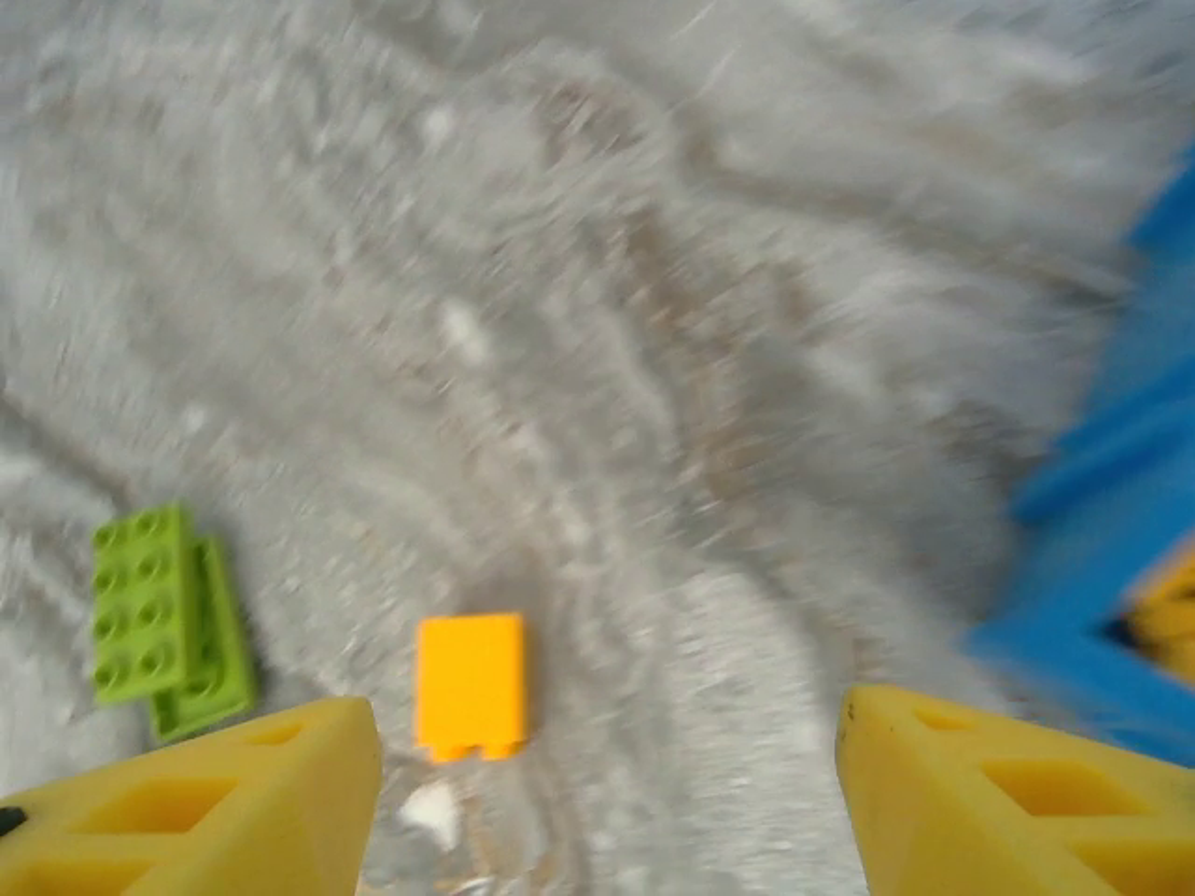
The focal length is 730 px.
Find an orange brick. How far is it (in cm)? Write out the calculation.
Location: (471, 676)
Endpoints: (470, 616), (470, 751)
Apparent span = 751 - 616 = 135 px
Actual span ≈ 4.0 cm
Distance = focal length * actual span / apparent span = 730 * 4.0 / 135 = 21.6 cm
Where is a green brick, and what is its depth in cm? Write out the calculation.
Location: (142, 583)
Endpoints: (141, 513), (147, 696)
Apparent span = sqrt((147 - 141)^2 + (696 - 513)^2) = 183 px
Actual span ≈ 6.3 cm
Distance = focal length * actual span / apparent span = 730 * 6.3 / 183 = 25.1 cm
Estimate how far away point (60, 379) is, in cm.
30.2
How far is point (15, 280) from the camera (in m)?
0.32
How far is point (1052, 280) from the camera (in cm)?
29.9
